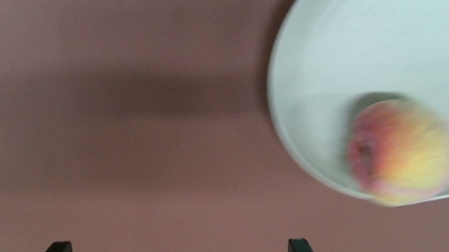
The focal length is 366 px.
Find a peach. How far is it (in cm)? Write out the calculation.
Pixel: (403, 150)
Endpoints: (385, 99), (419, 201)
Apparent size = √((419 − 385)² + (201 − 99)²) = 108 px
Real size ≈ 7.9 cm
Distance = focal length × real size ÷ apparent size = 366 × 7.9 ÷ 108 = 26.8 cm
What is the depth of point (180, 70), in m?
0.32
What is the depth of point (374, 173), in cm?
26.9
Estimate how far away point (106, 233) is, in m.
0.42
